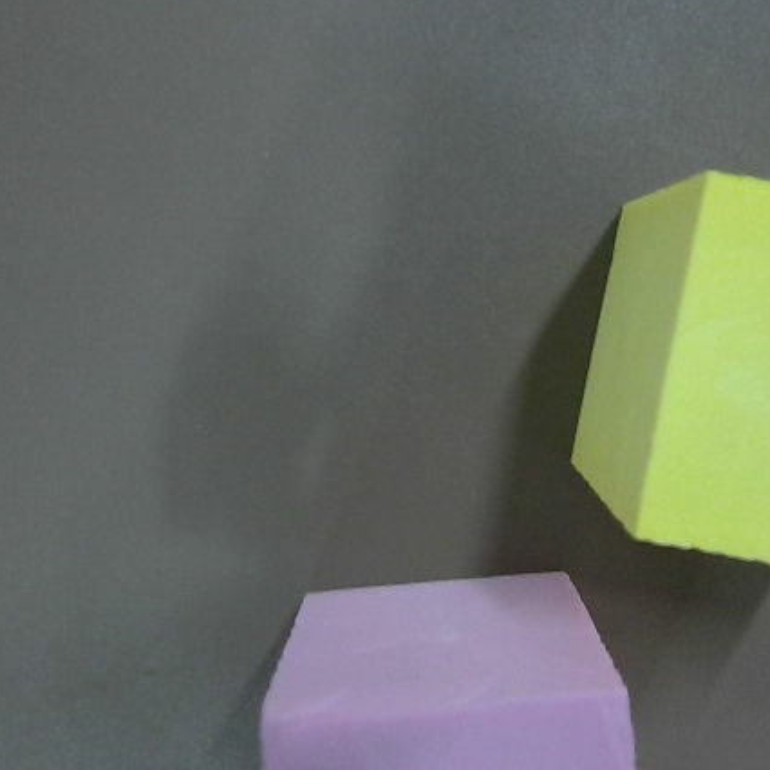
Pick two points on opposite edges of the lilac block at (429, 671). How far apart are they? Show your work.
Physical size ≈ 6.3 cm
Opposite edges: (277, 671), (615, 671)
Size in the image = 615 − 277 = 338 px
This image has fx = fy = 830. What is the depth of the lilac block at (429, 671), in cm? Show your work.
Distance = focal length × physical size / size in the image = 830 × 6.3 / 338 = 15.5 cm
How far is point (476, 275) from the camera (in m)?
0.196
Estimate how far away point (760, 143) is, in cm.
19.2
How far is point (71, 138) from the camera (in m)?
0.198
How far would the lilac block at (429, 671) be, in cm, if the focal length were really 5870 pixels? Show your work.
Distance = focal length × physical size / size in the image = 5870 × 6.3 / 338 = 109.4 cm
